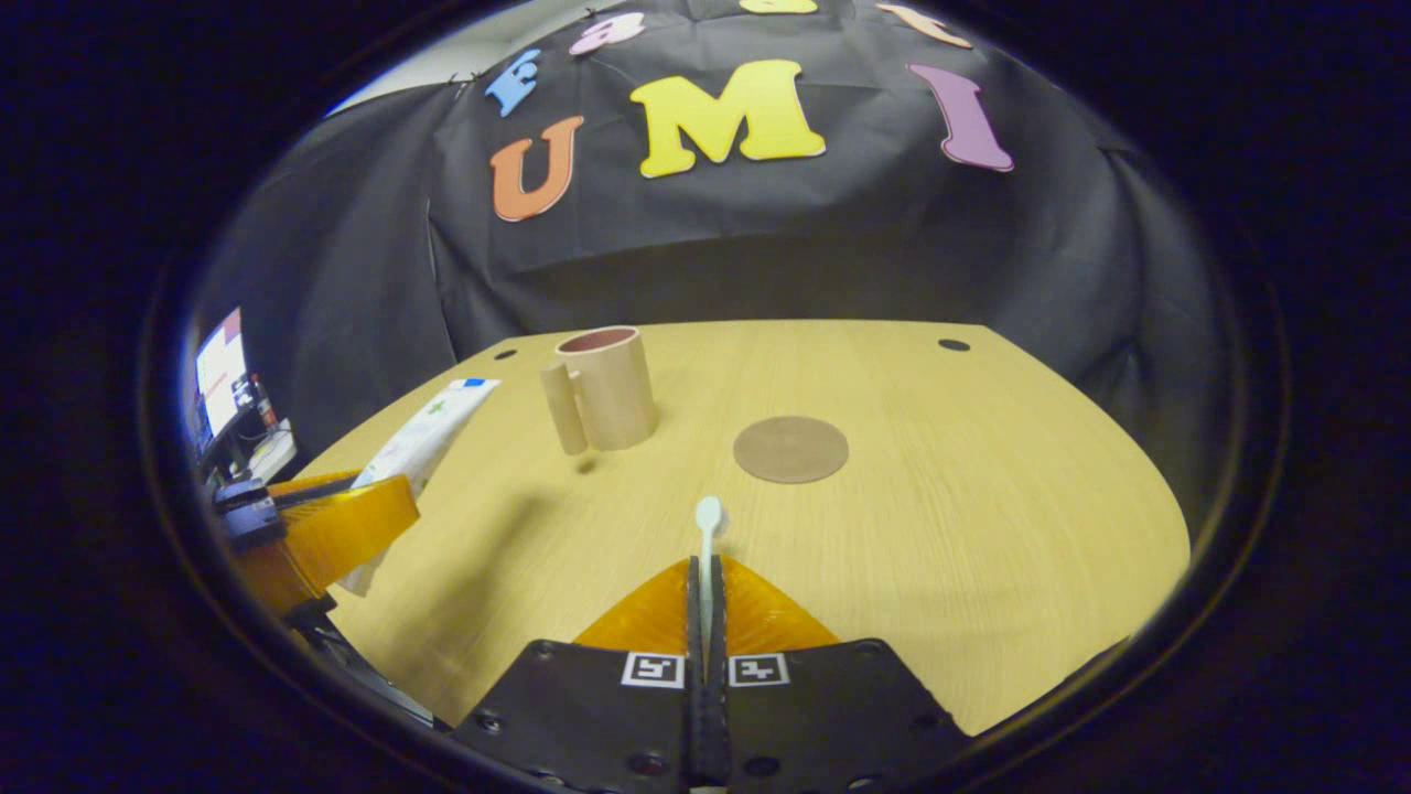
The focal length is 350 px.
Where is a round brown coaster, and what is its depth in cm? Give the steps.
Location: (790, 448)
Endpoints: (734, 449), (848, 449)
Apparent size = 848 - 734 = 114 px
Actual size: about 9.9 cm
Distance from the camera = focal length * actual size / apparent size = 350 * 9.9 / 114 = 30.4 cm
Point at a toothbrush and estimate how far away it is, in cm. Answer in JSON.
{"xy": [712, 522], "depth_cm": 16.0}
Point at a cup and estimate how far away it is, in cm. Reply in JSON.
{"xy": [595, 382], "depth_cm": 29.0}
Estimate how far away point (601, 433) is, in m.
0.318
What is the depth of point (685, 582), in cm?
12.1
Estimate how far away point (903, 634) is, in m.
0.130
